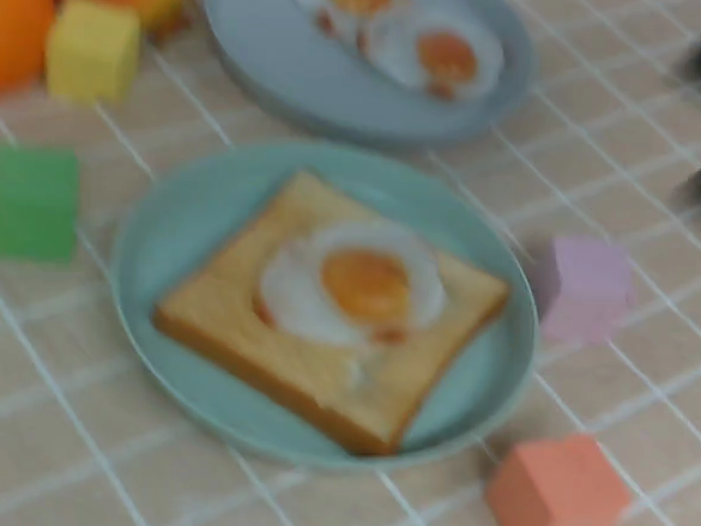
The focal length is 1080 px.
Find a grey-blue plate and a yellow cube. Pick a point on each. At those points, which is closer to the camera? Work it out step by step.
Grey-blue plate: pixel (269, 55), depth ~ 58.7 cm
Yellow cube: pixel (91, 49), depth ~ 51.0 cm
Compare the depths: 51.0 < 58.7
Answer: yellow cube
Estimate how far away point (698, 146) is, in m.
0.619
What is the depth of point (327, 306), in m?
0.453
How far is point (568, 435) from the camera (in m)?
0.420
